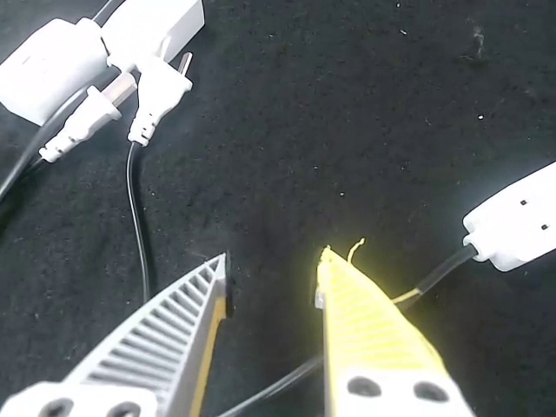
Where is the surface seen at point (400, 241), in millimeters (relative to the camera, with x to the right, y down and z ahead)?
(56, 16, 167)

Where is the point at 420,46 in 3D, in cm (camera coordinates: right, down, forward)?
(8.2, -8.5, 21.4)

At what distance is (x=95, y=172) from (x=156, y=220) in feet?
0.124

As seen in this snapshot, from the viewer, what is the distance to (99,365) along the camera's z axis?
0.081 m

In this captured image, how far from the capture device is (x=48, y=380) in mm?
144

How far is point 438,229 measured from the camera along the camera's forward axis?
17.0 centimetres

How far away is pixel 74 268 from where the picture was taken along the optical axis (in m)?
0.161

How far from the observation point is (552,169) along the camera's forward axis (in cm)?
15.9

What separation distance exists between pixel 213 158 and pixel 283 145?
0.110 feet

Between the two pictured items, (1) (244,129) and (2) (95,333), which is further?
(1) (244,129)

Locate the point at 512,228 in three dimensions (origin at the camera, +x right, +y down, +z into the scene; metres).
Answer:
(0.094, 0.009, 0.152)

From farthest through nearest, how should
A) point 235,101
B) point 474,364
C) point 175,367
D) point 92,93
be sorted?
point 235,101 > point 92,93 > point 474,364 > point 175,367

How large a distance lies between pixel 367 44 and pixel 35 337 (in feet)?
0.678

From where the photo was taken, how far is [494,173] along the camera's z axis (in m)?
0.182

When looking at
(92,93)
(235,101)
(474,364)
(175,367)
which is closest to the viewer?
(175,367)

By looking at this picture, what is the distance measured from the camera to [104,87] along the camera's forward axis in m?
0.183

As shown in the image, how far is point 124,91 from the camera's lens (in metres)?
0.178

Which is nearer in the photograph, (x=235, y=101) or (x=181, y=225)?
(x=181, y=225)

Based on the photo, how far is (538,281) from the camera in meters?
0.161

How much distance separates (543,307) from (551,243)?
0.027 m

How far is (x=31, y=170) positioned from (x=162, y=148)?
0.188 feet

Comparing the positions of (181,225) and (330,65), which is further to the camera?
(330,65)

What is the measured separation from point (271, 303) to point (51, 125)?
122 mm
